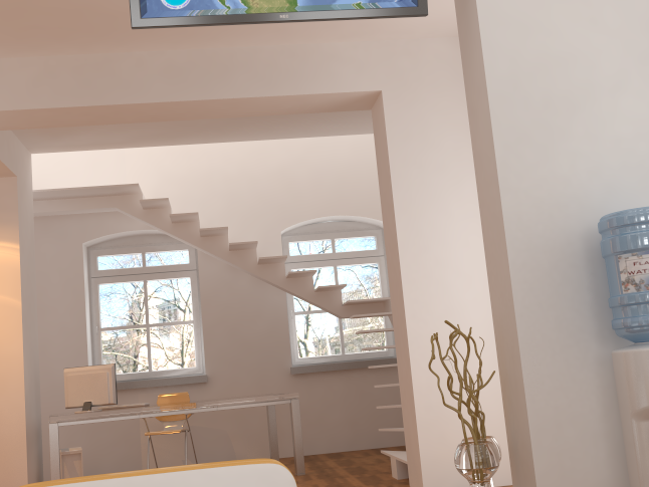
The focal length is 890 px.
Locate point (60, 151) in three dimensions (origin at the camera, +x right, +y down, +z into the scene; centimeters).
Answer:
(-271, -95, 913)

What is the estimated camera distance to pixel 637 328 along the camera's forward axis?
149 inches

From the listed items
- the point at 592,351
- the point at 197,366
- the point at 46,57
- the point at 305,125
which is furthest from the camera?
the point at 197,366

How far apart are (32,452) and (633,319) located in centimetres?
623

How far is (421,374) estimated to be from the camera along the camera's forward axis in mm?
6484

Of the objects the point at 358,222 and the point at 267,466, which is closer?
the point at 267,466

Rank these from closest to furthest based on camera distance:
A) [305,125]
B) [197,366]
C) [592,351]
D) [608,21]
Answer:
[592,351] → [608,21] → [305,125] → [197,366]

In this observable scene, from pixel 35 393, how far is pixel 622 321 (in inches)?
249

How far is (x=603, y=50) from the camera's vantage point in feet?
14.3

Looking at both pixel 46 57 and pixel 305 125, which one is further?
pixel 305 125

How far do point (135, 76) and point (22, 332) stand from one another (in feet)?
9.66

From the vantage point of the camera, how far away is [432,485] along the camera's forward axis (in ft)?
20.9

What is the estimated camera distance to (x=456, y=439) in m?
6.44

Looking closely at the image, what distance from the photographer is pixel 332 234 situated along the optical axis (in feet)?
35.9

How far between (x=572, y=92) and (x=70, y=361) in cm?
733

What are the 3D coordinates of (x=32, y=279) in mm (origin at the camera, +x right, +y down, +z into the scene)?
(-2879, 356, 8783)

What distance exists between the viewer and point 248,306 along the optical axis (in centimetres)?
1036

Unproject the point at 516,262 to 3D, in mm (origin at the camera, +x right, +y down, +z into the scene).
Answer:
(893, 88, 4142)

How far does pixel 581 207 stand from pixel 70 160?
7494 millimetres

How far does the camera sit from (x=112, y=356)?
478 inches

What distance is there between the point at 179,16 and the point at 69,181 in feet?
22.0

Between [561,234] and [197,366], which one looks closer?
[561,234]

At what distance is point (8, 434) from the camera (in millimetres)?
8036
